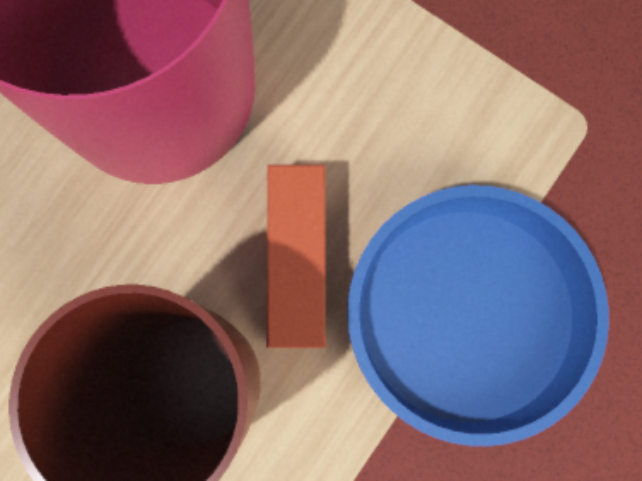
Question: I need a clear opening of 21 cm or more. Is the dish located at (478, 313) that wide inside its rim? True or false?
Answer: False

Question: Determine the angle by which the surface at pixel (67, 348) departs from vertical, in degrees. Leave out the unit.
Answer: 0

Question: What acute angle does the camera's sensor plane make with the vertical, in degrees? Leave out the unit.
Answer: 80

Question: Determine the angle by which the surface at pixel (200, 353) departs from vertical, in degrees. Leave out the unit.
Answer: 90

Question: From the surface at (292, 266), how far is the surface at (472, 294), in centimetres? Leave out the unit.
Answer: 8

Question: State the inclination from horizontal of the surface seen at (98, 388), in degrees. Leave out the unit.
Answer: 88

